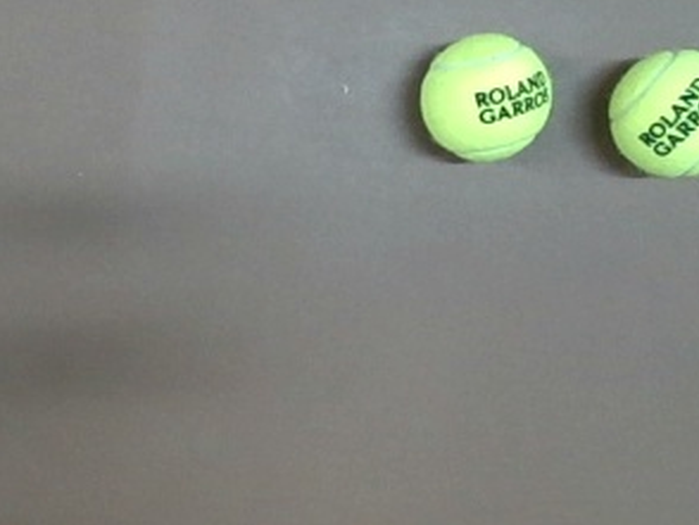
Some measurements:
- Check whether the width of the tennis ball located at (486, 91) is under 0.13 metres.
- Yes.
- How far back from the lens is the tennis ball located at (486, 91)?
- 470 millimetres.
